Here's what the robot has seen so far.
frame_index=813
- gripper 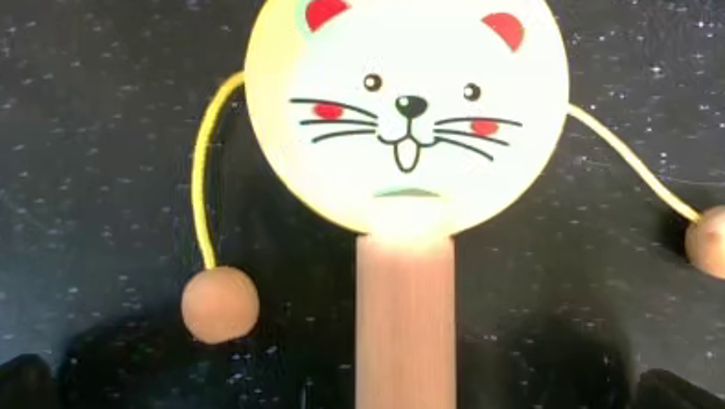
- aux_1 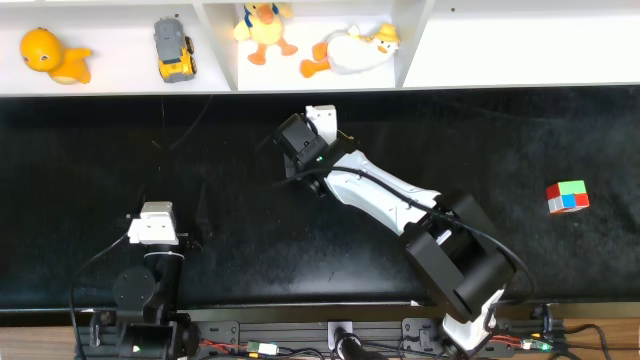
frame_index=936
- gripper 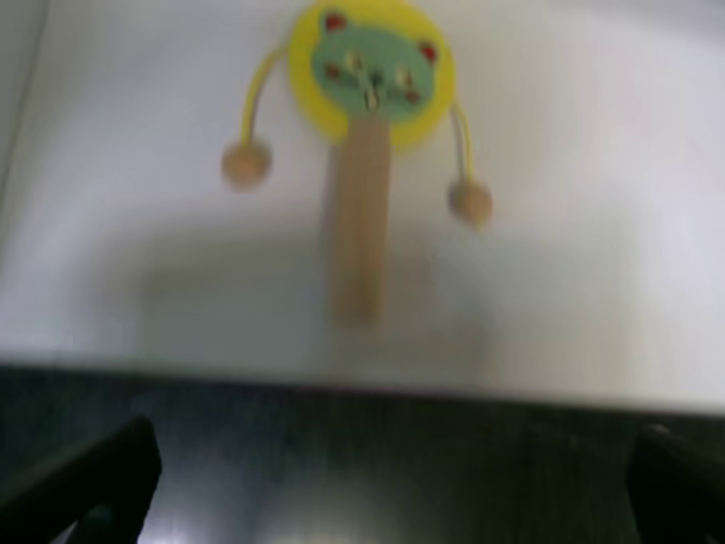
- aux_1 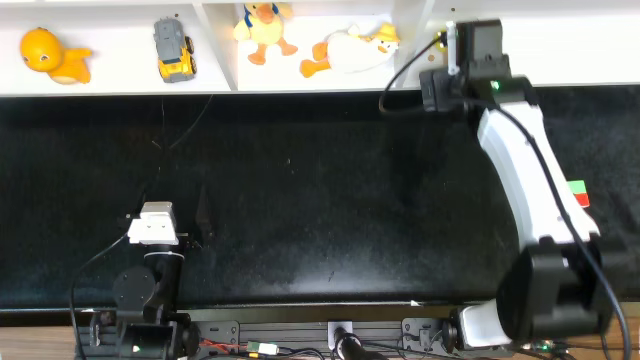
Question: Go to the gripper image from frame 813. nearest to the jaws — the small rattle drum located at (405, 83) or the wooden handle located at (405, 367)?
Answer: The wooden handle.

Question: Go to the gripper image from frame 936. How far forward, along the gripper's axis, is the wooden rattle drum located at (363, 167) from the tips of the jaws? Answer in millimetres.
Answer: The wooden rattle drum located at (363, 167): 75 millimetres.

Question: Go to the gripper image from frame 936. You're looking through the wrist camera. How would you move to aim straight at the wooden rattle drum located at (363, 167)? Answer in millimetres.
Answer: Approximately 11 millimetres left and 32 millimetres up.

